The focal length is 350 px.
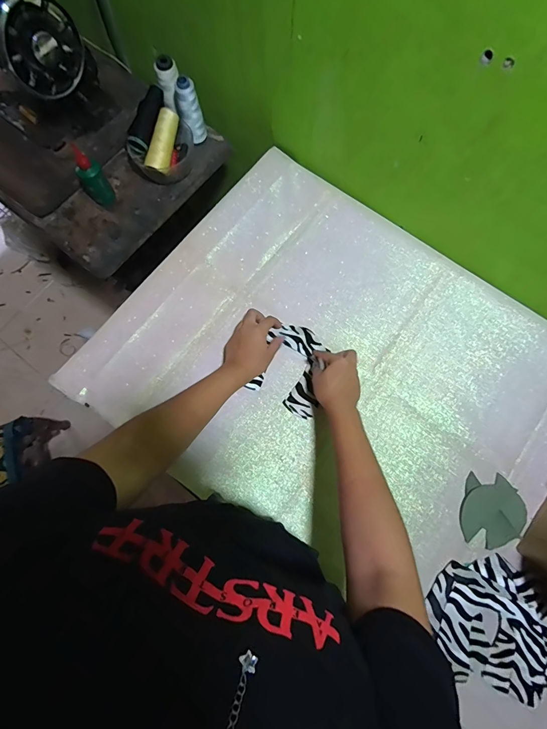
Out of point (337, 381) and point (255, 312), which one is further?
point (255, 312)

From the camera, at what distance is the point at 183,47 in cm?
66.9

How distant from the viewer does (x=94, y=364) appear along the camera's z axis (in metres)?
0.595

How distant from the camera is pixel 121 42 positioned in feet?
2.384

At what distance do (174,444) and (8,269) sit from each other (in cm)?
153.1

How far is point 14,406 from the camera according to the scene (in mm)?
1321

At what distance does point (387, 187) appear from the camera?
61.4cm

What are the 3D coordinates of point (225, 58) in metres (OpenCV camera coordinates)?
(-0.088, -0.555, 0.636)

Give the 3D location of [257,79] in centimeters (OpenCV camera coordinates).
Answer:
(-2.9, -50.3, 62.0)

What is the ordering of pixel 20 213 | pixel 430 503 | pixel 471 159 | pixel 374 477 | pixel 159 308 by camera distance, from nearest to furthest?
1. pixel 374 477
2. pixel 471 159
3. pixel 430 503
4. pixel 159 308
5. pixel 20 213

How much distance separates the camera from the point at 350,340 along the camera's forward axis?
0.614 m

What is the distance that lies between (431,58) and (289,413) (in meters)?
0.504

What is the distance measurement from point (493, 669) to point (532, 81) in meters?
0.726

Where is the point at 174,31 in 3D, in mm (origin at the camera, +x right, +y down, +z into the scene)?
(-185, -623, 655)

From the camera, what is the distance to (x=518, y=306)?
0.614 metres

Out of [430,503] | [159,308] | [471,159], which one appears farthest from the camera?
[159,308]

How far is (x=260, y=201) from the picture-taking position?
672mm

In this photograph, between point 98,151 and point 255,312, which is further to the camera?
point 98,151

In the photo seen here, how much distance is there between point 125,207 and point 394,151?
0.502 m

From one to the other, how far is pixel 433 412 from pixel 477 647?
329 millimetres

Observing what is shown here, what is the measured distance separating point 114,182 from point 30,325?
986 mm

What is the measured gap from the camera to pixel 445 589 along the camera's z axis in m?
0.503
